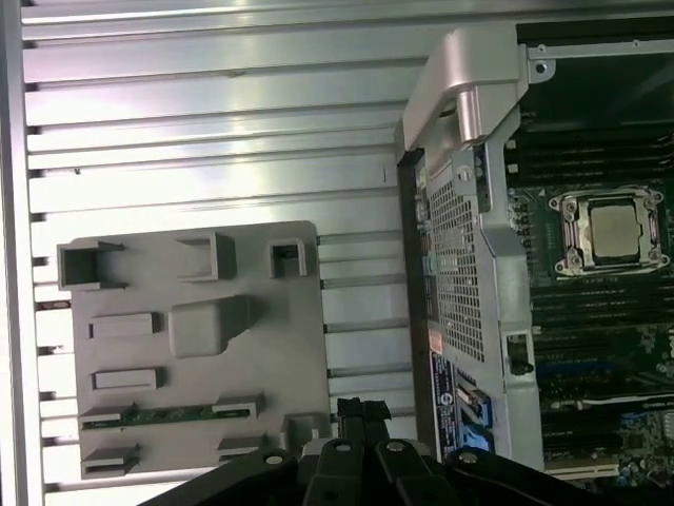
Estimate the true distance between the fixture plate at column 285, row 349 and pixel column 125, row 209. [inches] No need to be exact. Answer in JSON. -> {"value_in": 8}
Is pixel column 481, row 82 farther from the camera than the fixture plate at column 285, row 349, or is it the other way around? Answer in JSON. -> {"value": "fixture plate at column 285, row 349"}
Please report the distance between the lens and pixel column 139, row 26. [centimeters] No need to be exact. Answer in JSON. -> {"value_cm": 38}
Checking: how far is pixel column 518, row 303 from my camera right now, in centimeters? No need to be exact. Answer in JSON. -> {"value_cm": 21}
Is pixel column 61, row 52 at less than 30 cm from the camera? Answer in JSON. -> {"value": false}
